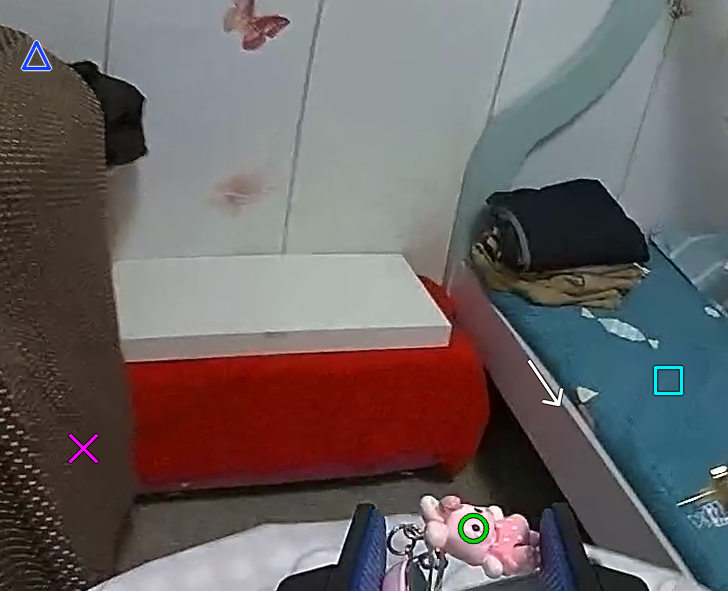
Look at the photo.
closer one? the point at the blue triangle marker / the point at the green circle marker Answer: point at the green circle marker
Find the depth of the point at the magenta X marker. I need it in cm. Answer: 75.5
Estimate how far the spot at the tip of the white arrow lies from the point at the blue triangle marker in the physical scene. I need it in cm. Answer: 97.0
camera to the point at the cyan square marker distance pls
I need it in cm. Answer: 103.9
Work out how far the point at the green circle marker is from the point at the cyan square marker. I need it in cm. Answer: 106.3
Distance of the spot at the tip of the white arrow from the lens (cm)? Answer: 102.1
